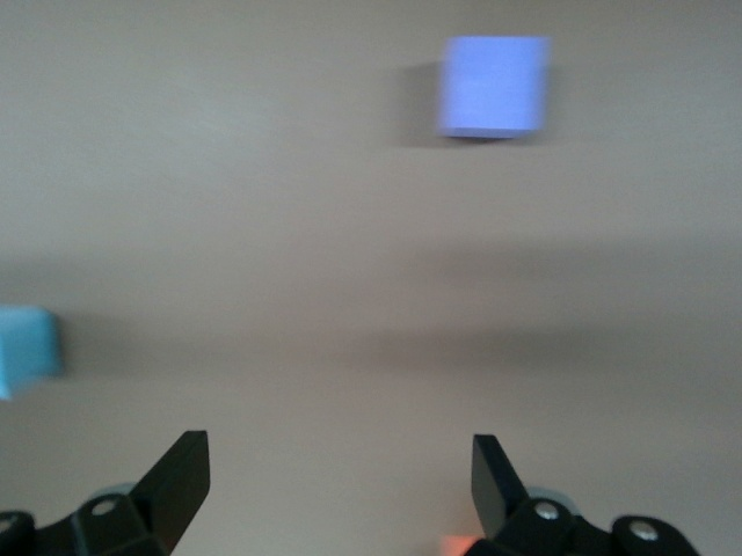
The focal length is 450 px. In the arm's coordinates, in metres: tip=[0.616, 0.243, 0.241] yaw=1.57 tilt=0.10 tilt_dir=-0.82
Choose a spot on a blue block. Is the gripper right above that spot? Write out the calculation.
Blue block: at (29, 342)
Where the gripper would land: (378, 296)
Error right in the image ≈ -0.321 m
Error up in the image ≈ -0.037 m
Image right, in the arm's axes = (cos(yaw), sin(yaw)) = (cos(1.57), sin(1.57)) = (0.001, 1.000)
Image up, in the arm's axes = (-sin(yaw), cos(yaw)) = (-1.000, 0.001)
Move = error right × image right + error up × image up = -0.321 × (0.001, 1.000) + (-0.037) × (-1.000, 0.001) = (0.037, -0.321) m
Goal = tip + move = (0.616, 0.243) + (0.037, -0.321) = (0.653, -0.078) m
Distance to move = √(0.037² + (-0.321)²) = 0.323 m
Lined up (within 0.02 m)? 0.323 ≥ 0.02, so no
